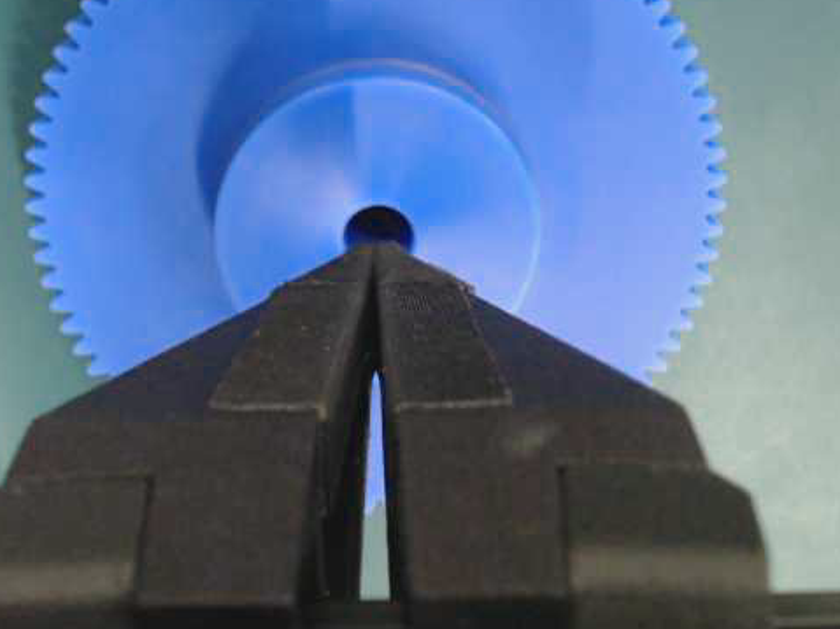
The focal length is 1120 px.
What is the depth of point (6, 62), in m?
0.212
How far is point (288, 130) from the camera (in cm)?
19.5
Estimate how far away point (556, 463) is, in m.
0.089
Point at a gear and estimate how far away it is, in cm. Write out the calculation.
Pixel: (414, 42)
Opposite edges: (41, 112), (715, 116)
Span in pixels = √((715 - 41)² + (116 - 112)²) = 674 px
Physical span ≈ 12.4 cm
Depth = focal length × physical span / span in pixels = 1120 × 12.4 / 674 = 20.6 cm
